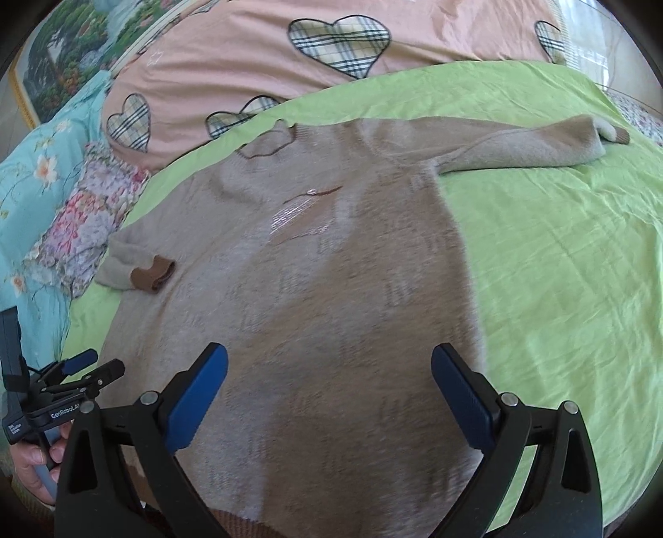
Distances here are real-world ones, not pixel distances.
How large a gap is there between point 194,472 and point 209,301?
173mm

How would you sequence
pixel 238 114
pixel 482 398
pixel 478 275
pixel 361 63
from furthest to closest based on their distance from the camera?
pixel 238 114, pixel 361 63, pixel 478 275, pixel 482 398

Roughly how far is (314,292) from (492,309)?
0.145m

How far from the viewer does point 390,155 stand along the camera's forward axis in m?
0.285

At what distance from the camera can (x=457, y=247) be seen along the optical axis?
0.592 ft

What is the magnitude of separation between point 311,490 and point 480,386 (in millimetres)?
137

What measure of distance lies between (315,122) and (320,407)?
1.529 ft

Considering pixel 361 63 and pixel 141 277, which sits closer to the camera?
pixel 141 277

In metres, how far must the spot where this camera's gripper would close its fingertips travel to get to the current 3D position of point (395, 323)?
0.066

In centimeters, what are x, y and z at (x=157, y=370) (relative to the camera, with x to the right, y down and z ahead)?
(-18.2, 10.1, 21.2)

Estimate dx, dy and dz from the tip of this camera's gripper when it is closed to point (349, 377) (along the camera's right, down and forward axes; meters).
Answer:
(0.013, 0.035, 0.038)

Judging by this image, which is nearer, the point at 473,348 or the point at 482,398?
the point at 482,398

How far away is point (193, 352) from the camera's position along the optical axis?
0.216m

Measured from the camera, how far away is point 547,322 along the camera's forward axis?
0.126 meters

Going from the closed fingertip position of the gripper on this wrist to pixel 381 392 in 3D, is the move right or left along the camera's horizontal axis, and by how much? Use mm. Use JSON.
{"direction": "right", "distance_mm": 33}

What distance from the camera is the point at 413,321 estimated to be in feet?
0.559

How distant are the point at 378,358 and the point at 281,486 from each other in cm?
11.9

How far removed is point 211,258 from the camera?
288mm

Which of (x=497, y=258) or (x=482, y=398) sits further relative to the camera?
(x=497, y=258)

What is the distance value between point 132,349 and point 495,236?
0.423 m

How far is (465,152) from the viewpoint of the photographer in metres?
0.244

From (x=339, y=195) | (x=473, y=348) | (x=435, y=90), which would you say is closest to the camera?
(x=473, y=348)

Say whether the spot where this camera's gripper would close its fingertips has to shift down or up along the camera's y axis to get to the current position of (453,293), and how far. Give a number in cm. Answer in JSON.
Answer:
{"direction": "up", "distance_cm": 2.4}

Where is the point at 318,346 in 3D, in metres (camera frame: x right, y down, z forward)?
(-0.008, 0.054, 0.189)

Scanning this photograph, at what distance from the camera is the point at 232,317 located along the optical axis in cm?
23.2

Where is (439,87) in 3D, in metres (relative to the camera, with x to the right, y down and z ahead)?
(0.209, -0.354, 0.356)

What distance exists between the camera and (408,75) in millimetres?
403
